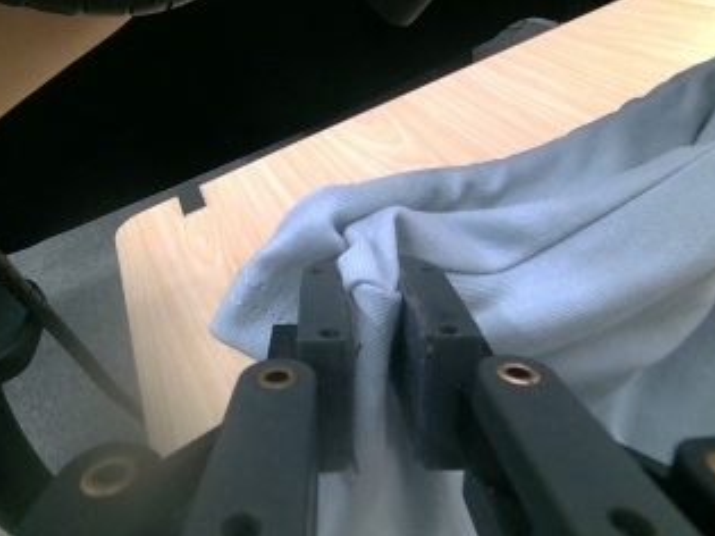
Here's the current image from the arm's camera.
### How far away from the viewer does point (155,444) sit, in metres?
0.26 metres.

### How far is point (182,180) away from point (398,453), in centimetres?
150 centimetres.

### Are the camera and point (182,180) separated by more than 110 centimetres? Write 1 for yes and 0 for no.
1

